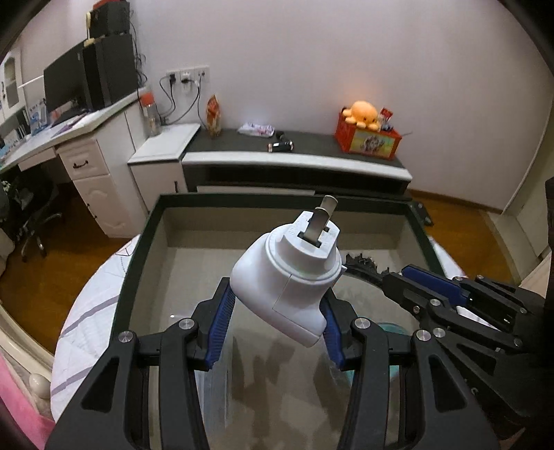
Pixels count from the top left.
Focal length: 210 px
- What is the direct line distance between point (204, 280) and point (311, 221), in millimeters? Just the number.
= 150
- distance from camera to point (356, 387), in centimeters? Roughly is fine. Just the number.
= 5
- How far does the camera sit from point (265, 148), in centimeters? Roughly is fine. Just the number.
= 97
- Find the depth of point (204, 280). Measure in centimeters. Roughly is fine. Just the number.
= 20
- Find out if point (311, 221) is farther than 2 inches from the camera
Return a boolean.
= true
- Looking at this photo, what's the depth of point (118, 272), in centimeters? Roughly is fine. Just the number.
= 19
